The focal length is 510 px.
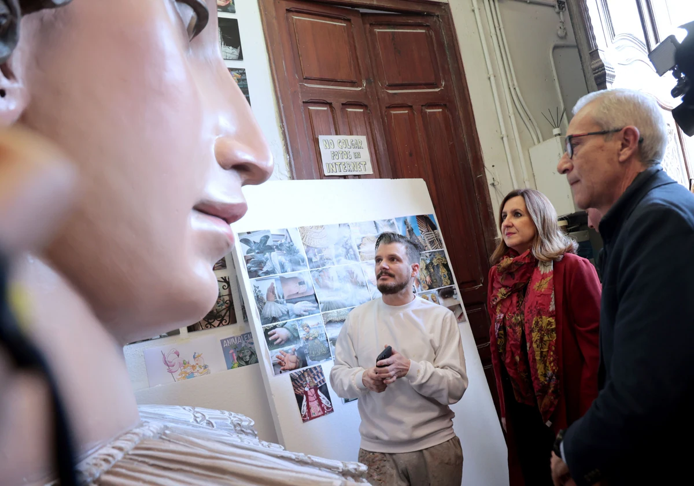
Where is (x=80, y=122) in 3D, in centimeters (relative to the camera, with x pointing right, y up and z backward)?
(-18, 8, -35)

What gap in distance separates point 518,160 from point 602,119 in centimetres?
215

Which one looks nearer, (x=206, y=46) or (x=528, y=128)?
(x=206, y=46)

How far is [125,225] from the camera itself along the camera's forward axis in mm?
360

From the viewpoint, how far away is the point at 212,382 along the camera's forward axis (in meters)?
2.09

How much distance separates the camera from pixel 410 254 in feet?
6.95

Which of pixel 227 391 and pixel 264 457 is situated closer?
pixel 264 457

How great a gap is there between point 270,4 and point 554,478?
258 cm

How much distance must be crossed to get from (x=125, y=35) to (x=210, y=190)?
0.43 feet

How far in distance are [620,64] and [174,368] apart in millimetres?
3170

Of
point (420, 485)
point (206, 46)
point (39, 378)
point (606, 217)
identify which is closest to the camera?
point (39, 378)

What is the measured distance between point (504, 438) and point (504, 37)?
2.68 m

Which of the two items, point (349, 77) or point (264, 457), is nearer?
point (264, 457)

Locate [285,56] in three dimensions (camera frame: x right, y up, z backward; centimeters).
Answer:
(-33, 102, -278)

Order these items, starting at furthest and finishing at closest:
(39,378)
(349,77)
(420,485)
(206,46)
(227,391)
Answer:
(349,77), (227,391), (420,485), (206,46), (39,378)

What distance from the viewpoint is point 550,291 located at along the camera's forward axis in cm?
178

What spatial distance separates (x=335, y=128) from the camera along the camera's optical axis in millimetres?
2916

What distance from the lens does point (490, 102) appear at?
3492mm

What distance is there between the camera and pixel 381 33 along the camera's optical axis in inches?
128

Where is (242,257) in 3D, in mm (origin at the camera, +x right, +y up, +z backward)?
(-441, -62, -2129)

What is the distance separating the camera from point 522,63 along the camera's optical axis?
12.0ft

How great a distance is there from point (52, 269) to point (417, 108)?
3.11 m

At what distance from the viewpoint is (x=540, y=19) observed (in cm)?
384
